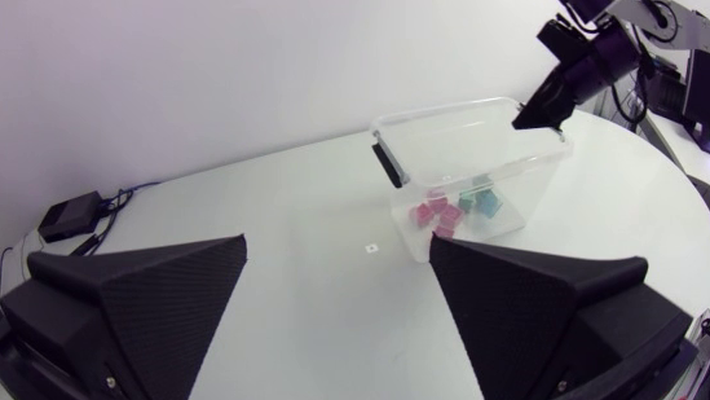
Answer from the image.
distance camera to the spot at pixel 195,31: 19.0 inches
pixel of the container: 440,115
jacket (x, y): Not in the image
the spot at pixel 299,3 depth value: 20.4 inches
